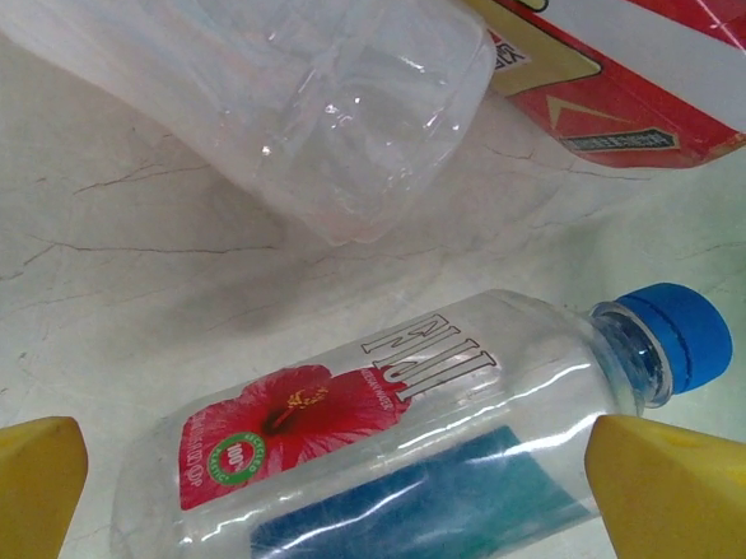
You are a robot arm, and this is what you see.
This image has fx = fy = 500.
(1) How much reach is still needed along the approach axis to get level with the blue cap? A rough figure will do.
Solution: roughly 4cm
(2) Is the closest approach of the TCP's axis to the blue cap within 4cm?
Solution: no
